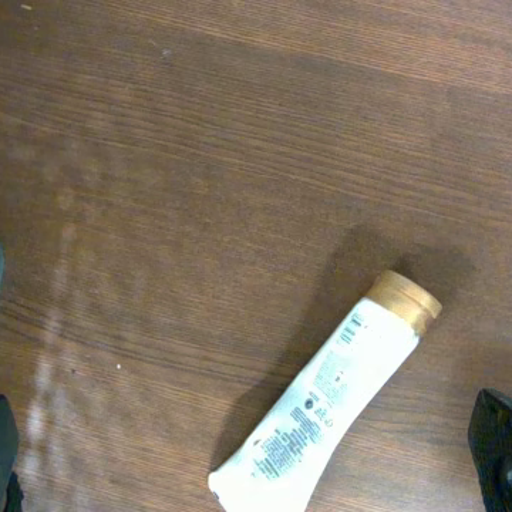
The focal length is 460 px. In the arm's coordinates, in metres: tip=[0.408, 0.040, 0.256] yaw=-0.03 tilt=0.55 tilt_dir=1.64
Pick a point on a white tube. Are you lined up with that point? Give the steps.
White tube: pixel (265, 481)
Going straight down, the gripper lands at: (264, 332)
Error right in the picture: about 0.002 m
Error up in the picture: about -0.098 m
Picture right, in the arm's axes = (cos(yaw), sin(yaw)) = (cos(-0.03), sin(-0.03)) = (1.000, -0.030)
Picture up, in the arm's axes = (-sin(yaw), cos(yaw)) = (0.030, 1.000)
Move = error right * picture right + error up * picture up = 0.002 * (1.000, -0.030) + (-0.098) * (0.030, 1.000) = (-0.001, -0.098) m
New position = tip + move = (0.408, 0.040) + (-0.001, -0.098) = (0.407, -0.058) m
Distance to move = sqrt((-0.001)^2 + (-0.098)^2) = 0.098 m
Lined up (within 0.02 m)? 0.098 >= 0.02, so no
